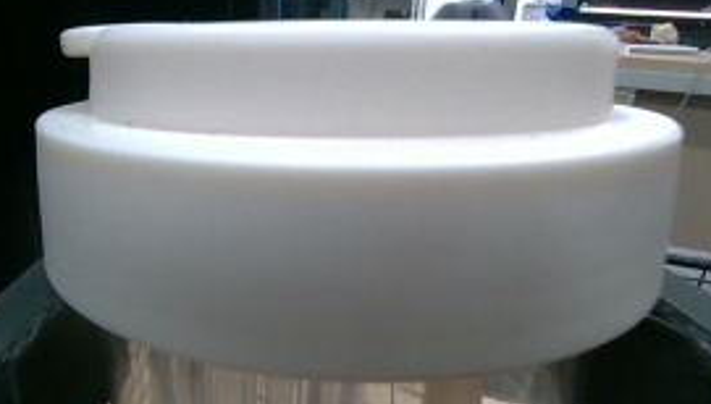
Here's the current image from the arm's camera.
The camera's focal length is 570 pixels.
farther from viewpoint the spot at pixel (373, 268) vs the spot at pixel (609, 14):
The spot at pixel (609, 14).
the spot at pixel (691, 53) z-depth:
1.4 meters.
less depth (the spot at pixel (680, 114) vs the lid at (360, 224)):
The lid at (360, 224).
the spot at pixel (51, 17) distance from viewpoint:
1.2 meters.
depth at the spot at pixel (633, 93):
1.3 meters.
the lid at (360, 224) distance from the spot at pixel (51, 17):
1.3 meters.
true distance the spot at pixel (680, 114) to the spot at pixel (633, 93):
0.1 meters.
